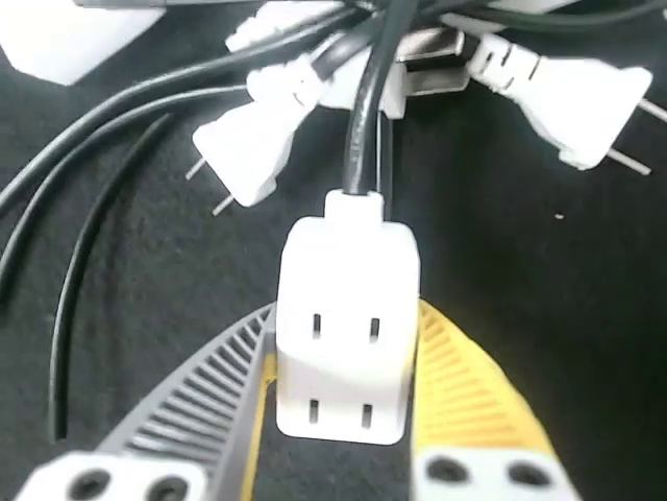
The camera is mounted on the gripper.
**Question:** Length of the straight line joining the surface at 123,330 and the held socket at 349,303, in inches? A rough figure will do. Format: JSON
**Answer:** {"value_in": 3}

**Question:** How far apart, point to point, are the surface at 176,458 and the surface at 279,215, in inches? A rough figure will do. Format: JSON
**Answer:** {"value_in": 3}

**Question:** Say the depth of the surface at 471,225. [inches] A rough figure will do. Format: JSON
**Answer:** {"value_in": 5}

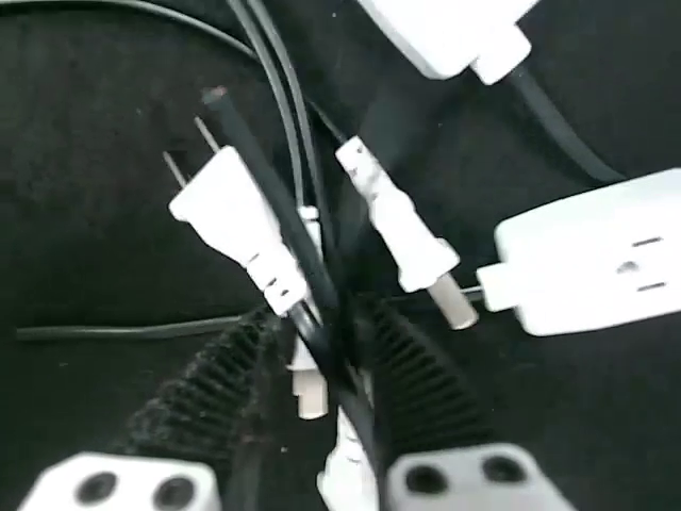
**Question:** Length of the straight line joining the white outlet socket at 596,257 and the white two-prong plug at 229,218, in inches? A rough figure will do. Format: JSON
**Answer:** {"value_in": 3}

**Question:** How far apart, point to point, are the surface at 509,188 and the surface at 243,289, in inches? A rough figure will do. Format: JSON
**Answer:** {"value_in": 3}

**Question:** Say the depth of the white two-prong plug at 229,218. [inches] A rough figure will do. Format: JSON
**Answer:** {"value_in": 4}

